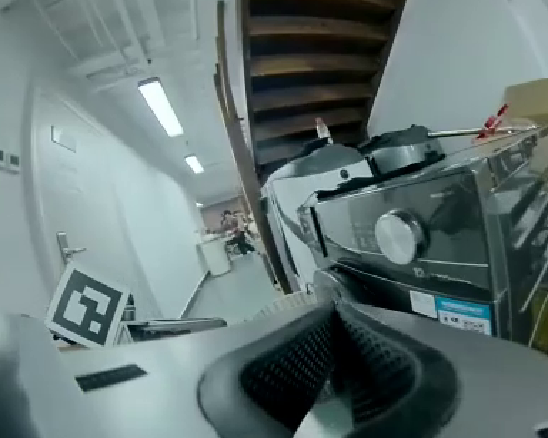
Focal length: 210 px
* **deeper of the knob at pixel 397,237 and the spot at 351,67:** spot at 351,67
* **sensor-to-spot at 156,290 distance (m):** 2.31
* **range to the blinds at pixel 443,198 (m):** Not visible
